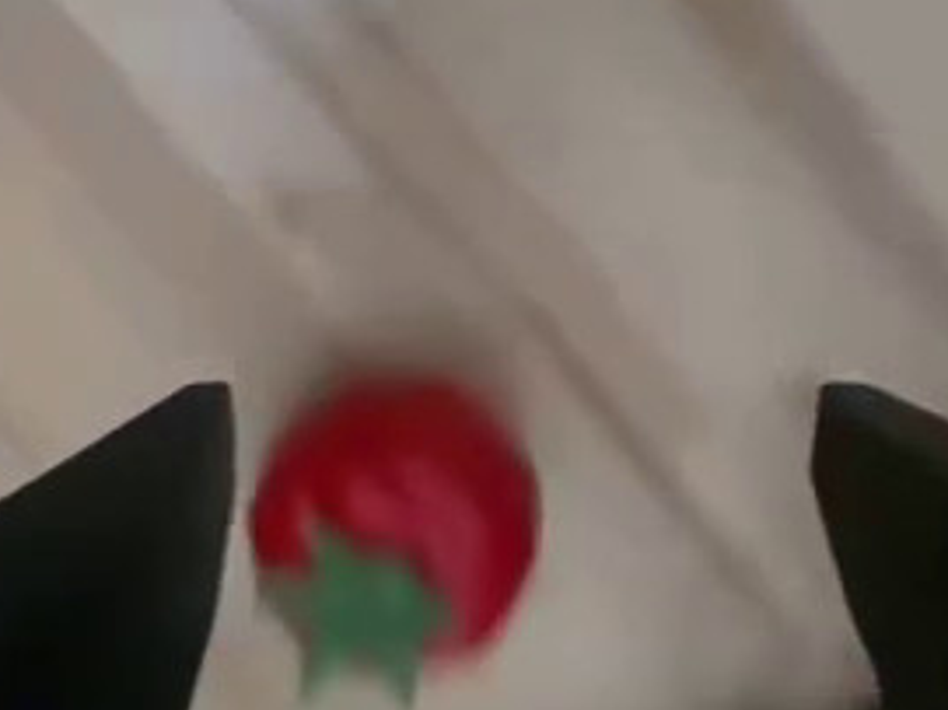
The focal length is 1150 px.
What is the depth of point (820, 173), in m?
0.265
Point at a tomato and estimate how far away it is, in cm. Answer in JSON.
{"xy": [393, 508], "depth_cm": 24.1}
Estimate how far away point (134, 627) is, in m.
0.079
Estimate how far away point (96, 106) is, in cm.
27.3
